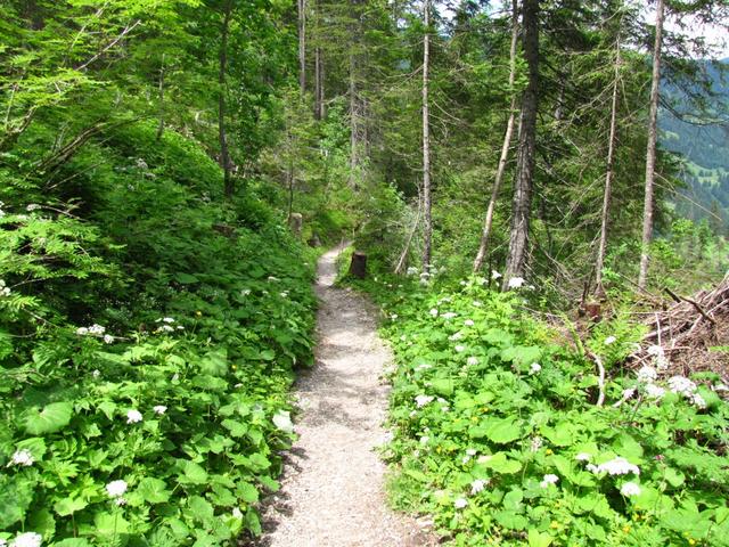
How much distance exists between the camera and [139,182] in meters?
7.64

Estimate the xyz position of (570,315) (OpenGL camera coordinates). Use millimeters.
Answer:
(3561, -720, -7801)

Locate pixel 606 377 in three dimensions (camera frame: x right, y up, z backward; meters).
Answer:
(2.82, -1.21, -5.25)

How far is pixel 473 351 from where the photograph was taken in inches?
233

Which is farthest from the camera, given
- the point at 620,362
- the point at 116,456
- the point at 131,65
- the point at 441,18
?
the point at 441,18

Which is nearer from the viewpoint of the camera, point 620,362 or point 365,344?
point 620,362

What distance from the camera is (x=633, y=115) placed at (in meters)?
12.7

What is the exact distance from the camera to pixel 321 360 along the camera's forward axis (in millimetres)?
8062

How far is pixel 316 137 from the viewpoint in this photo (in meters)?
18.8

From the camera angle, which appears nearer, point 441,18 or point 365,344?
point 365,344

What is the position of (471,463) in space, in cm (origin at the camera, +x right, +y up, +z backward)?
(103, -184, -437)

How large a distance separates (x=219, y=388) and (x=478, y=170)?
37.4 feet

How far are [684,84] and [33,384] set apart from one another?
15816mm

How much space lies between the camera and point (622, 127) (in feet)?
41.7

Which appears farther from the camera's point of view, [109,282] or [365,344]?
[365,344]

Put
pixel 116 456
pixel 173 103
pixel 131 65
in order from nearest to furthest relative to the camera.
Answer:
pixel 116 456, pixel 131 65, pixel 173 103

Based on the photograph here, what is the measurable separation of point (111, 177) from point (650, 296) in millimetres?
8581

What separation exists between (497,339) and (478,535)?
2.66 meters

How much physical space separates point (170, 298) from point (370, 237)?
9928 mm

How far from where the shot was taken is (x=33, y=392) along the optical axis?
3340 millimetres

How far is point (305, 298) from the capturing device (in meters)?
9.75

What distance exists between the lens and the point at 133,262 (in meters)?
6.46

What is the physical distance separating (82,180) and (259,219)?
6841 millimetres
